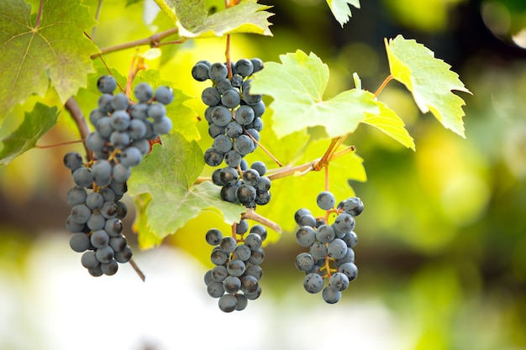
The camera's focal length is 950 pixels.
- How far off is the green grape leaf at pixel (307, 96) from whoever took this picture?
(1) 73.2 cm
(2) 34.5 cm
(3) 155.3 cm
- (1) 73.2 cm
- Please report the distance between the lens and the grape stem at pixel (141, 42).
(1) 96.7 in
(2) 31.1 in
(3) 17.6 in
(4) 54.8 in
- (2) 31.1 in
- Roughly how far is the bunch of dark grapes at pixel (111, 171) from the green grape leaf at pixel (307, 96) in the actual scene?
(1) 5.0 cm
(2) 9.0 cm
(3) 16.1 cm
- (3) 16.1 cm
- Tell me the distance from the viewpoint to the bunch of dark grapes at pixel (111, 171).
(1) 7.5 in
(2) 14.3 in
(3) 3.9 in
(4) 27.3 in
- (4) 27.3 in
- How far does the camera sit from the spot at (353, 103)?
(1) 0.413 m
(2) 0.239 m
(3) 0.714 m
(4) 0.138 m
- (3) 0.714 m
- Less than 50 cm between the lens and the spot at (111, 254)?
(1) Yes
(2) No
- (2) No
